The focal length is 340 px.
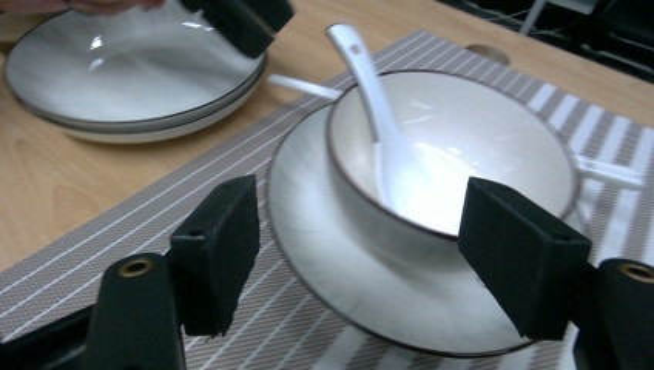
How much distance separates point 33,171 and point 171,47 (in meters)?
0.153

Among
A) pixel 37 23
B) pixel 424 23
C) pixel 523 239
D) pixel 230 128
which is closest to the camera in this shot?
pixel 523 239

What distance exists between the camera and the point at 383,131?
6.94 inches

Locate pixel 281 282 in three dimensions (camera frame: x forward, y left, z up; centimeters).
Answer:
(18.1, 2.4, -5.3)

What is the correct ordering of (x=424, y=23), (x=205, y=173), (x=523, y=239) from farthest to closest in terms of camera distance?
1. (x=424, y=23)
2. (x=205, y=173)
3. (x=523, y=239)

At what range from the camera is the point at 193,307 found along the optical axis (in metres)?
0.067

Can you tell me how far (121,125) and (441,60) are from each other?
30.0cm

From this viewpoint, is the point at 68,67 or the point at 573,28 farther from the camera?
the point at 573,28

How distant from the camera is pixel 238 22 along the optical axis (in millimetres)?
194

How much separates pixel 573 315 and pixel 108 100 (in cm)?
29.6

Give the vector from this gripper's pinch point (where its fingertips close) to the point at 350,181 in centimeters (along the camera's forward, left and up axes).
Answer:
(2.3, -0.1, 0.8)

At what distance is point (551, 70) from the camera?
1.166 ft

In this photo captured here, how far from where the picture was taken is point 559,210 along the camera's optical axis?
5.37 inches

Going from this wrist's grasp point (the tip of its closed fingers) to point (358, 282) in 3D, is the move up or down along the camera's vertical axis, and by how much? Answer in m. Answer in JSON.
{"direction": "down", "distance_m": 0.044}

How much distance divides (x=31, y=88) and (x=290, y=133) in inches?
7.25

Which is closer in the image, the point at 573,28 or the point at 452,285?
the point at 452,285

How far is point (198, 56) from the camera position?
296mm

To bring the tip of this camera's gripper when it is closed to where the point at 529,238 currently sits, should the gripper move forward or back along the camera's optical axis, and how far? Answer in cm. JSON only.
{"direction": "back", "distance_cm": 4.5}

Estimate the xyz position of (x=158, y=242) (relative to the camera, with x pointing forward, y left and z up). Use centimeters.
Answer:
(19.2, 9.7, -3.3)

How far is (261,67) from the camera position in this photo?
0.249 meters

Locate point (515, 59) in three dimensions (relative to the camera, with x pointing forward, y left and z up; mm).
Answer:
(364, -207, 137)

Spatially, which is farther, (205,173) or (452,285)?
(205,173)

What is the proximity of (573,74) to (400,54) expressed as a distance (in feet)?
0.607

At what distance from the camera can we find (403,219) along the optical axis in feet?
0.411

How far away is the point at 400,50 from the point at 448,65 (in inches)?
2.06

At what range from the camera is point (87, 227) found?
195mm

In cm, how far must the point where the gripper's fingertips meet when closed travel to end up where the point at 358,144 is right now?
6.8
